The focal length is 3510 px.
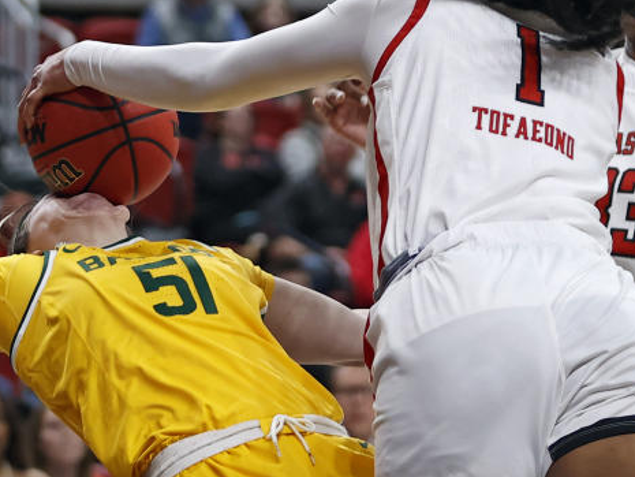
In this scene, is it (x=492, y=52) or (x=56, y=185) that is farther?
(x=56, y=185)

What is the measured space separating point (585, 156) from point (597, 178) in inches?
2.7

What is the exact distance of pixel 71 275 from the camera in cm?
705

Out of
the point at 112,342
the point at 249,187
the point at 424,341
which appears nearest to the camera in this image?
the point at 424,341

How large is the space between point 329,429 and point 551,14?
1153mm

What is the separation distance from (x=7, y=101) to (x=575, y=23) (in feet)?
50.8

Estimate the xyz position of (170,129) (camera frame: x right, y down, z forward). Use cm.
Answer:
(-34, -25, 799)

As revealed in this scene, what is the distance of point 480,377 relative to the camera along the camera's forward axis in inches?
223

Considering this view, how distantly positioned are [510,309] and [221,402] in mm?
1210

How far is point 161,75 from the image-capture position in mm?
6750

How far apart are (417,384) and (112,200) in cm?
218

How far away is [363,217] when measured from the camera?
1966 centimetres

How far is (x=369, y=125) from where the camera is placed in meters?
6.43

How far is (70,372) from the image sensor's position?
6919 millimetres

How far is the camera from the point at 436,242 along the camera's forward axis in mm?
5962

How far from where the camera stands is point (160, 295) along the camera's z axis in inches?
278

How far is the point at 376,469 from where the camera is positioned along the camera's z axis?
5.91m

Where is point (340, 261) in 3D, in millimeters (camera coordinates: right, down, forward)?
(121, 121, 18351)

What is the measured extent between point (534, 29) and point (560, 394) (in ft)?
2.81

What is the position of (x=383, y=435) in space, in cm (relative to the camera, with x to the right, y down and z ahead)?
(11, 33, 585)

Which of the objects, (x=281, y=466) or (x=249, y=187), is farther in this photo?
(x=249, y=187)

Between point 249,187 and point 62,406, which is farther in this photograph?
point 249,187

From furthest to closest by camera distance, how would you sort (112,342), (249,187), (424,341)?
(249,187)
(112,342)
(424,341)
